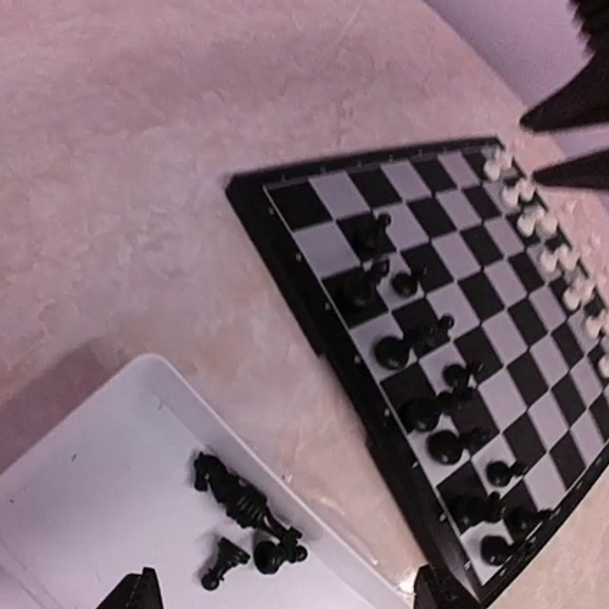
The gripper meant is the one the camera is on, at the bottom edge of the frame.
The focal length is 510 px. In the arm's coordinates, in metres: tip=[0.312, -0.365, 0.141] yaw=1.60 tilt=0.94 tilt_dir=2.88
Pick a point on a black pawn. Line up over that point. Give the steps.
Black pawn: pixel (231, 556)
Where the gripper would land: (178, 577)
Error right in the picture ~ 0.021 m
Error up in the picture ~ 0.009 m
Picture right, in the arm's axes = (cos(yaw), sin(yaw)) = (cos(1.60), sin(1.60)) = (-0.029, 1.000)
Picture up, in the arm's axes = (-sin(yaw), cos(yaw)) = (-1.000, -0.029)
Move = error right * picture right + error up * picture up = 0.021 * (-0.029, 1.000) + 0.009 * (-1.000, -0.029) = (-0.010, 0.021) m
Goal = tip + move = (0.312, -0.365) + (-0.010, 0.021) = (0.302, -0.344) m
Distance to move = sqrt((-0.010)**2 + 0.021**2) = 0.023 m
Already lined up (within 0.02 m)? 0.023 >= 0.02, so no
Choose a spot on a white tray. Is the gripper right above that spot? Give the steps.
White tray: pixel (98, 506)
Where the gripper would land: (178, 577)
Error right in the picture ~ -0.037 m
Error up in the picture ~ 0.029 m
Picture right, in the arm's axes = (cos(yaw), sin(yaw)) = (cos(1.60), sin(1.60)) = (-0.029, 1.000)
Picture up, in the arm's axes = (-sin(yaw), cos(yaw)) = (-1.000, -0.029)
Move = error right * picture right + error up * picture up = -0.037 * (-0.029, 1.000) + 0.029 * (-1.000, -0.029) = (-0.028, -0.038) m
Goal = tip + move = (0.312, -0.365) + (-0.028, -0.038) = (0.284, -0.403) m
Distance to move = sqrt((-0.028)**2 + (-0.038)**2) = 0.047 m
Lined up (within 0.02 m)? 0.047 >= 0.02, so no
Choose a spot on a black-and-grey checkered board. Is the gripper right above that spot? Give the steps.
Black-and-grey checkered board: pixel (555, 420)
Where the gripper would land: (178, 577)
Error right in the picture ~ 0.240 m
Error up in the picture ~ 0.084 m
Picture right, in the arm's axes = (cos(yaw), sin(yaw)) = (cos(1.60), sin(1.60)) = (-0.029, 1.000)
Picture up, in the arm's axes = (-sin(yaw), cos(yaw)) = (-1.000, -0.029)
Move = error right * picture right + error up * picture up = 0.240 * (-0.029, 1.000) + 0.084 * (-1.000, -0.029) = (-0.091, 0.238) m
Goal = tip + move = (0.312, -0.365) + (-0.091, 0.238) = (0.221, -0.127) m
Distance to move = sqrt((-0.091)**2 + 0.238**2) = 0.255 m
Lined up (within 0.02 m)? 0.255 >= 0.02, so no
